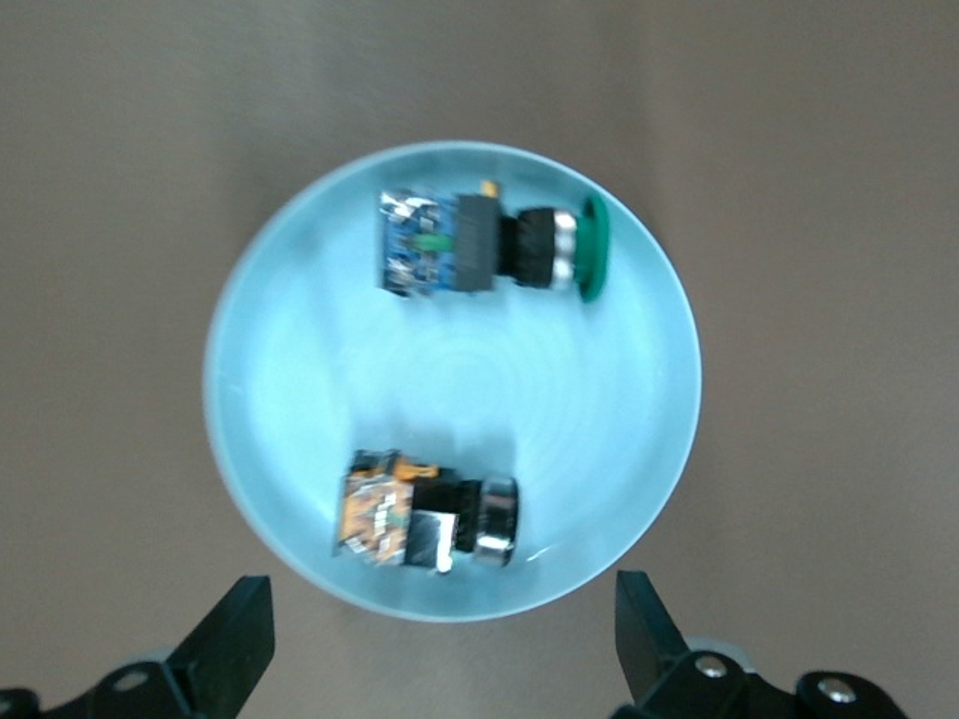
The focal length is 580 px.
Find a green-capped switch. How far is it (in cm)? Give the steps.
Position in the image: (483, 249)
Edges: (384, 236), (609, 244)
Size in pixels = √((609 − 384)² + (244 − 236)²) = 225 px
Real size ≈ 7.6 cm
Distance from the camera = focal length × real size / size in pixels = 580 × 7.6 / 225 = 19.6 cm
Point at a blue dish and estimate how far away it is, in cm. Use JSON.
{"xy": [283, 390], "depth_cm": 22.7}
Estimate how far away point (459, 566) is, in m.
0.25
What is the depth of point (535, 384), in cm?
23.7
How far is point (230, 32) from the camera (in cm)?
20.2
